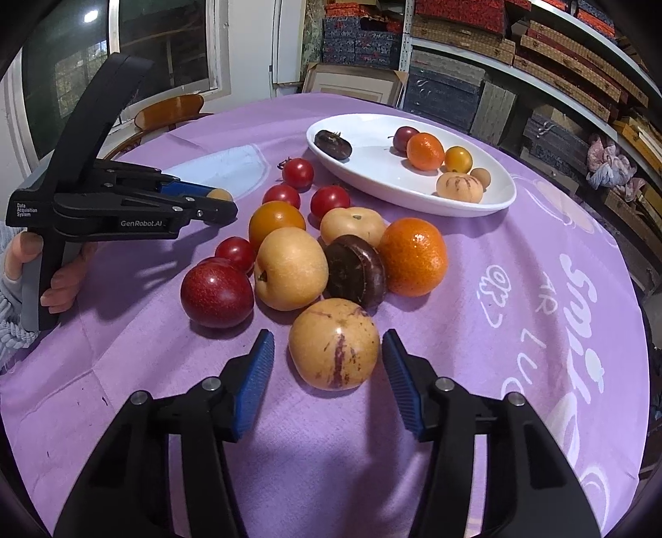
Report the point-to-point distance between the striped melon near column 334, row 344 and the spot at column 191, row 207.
approx. 12.9 centimeters
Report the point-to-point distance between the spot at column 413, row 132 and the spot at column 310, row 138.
approx. 13.2 centimeters
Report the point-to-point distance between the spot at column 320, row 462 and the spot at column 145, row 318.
approx. 14.0 centimeters
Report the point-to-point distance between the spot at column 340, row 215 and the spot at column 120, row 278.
approx. 18.4 centimeters
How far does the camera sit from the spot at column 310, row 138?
approx. 24.1 centimeters
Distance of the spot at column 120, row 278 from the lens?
approx. 15.8 centimeters
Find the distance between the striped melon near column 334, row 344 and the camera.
approx. 10.3 centimeters
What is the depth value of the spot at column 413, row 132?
approx. 26.9 centimeters
